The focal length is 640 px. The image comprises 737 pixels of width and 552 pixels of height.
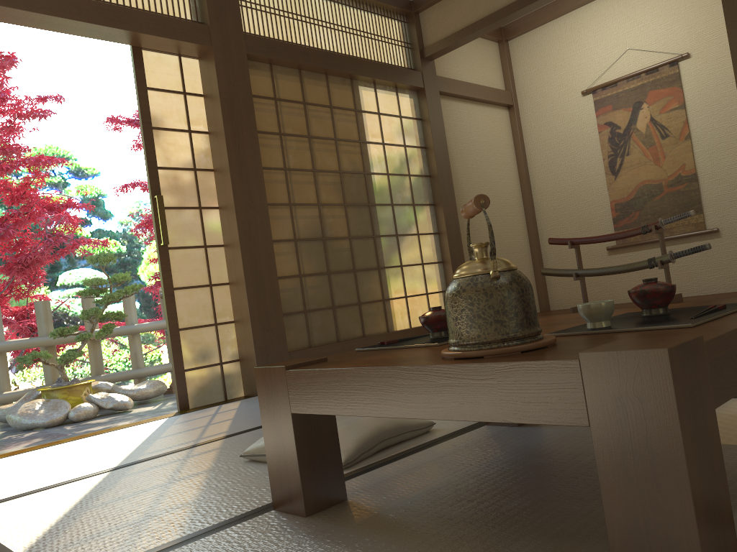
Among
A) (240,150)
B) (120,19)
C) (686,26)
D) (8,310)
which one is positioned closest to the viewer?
(120,19)

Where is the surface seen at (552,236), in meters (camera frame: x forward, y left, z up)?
(6.29, -1.81, 0.39)

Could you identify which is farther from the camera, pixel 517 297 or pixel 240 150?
pixel 240 150

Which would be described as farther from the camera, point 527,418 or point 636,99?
point 636,99

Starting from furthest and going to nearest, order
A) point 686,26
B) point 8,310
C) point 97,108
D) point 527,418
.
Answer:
1. point 97,108
2. point 8,310
3. point 686,26
4. point 527,418

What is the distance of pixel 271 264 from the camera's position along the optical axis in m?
4.14

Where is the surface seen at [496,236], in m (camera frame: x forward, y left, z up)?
(6.03, -1.21, 0.37)

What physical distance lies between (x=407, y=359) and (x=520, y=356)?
11.6 inches

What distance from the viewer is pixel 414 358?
131 cm

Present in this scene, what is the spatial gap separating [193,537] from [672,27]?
5.57 metres

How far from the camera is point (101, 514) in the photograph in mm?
1741

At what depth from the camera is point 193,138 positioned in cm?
410

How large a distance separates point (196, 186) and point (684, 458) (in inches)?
144

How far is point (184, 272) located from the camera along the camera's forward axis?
394cm

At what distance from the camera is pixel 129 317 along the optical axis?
20.7 feet

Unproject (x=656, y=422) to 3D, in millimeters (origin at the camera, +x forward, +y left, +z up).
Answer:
(864, -389, -198)

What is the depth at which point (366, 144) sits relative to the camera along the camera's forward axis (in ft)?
16.5

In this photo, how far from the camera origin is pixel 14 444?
412cm

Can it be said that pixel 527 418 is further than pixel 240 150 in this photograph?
No

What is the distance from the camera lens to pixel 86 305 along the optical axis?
6.02 metres

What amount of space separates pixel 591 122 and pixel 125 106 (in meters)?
7.36

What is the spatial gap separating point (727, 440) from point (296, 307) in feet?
10.2

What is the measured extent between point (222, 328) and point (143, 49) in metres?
1.80
